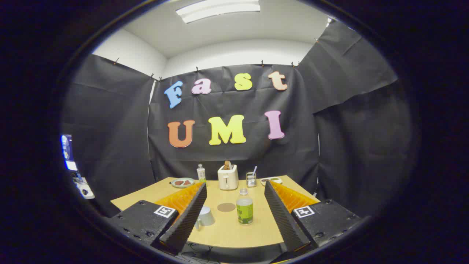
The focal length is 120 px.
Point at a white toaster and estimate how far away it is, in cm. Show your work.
Location: (228, 176)
Edge pixels: (218, 178), (238, 176)
Apparent size = sqrt((238 - 218)^2 + (178 - 176)^2) = 20 px
Real size ≈ 13.3 cm
Depth = focal length * real size / apparent size = 120 * 13.3 / 20 = 79.8 cm
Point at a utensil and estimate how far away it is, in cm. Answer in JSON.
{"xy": [255, 169], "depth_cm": 86.1}
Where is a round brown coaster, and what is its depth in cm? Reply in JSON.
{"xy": [226, 207], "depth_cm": 49.3}
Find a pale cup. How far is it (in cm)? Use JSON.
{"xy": [206, 216], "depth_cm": 32.9}
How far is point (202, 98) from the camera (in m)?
1.125
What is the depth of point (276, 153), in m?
1.038
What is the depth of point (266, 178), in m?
0.876
